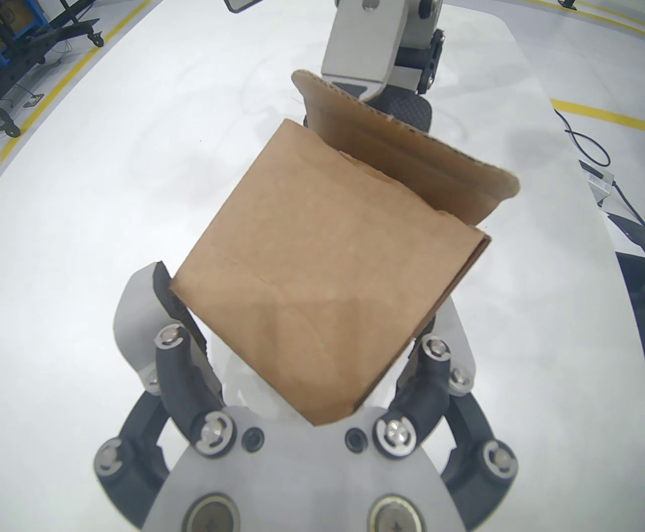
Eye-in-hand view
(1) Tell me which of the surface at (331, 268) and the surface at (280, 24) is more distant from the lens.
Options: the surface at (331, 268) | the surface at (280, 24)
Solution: the surface at (280, 24)
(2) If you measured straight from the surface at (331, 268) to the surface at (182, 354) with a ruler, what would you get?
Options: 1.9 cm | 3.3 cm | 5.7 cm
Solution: 5.7 cm
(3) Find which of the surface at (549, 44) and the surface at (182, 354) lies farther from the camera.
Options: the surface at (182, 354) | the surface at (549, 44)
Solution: the surface at (549, 44)
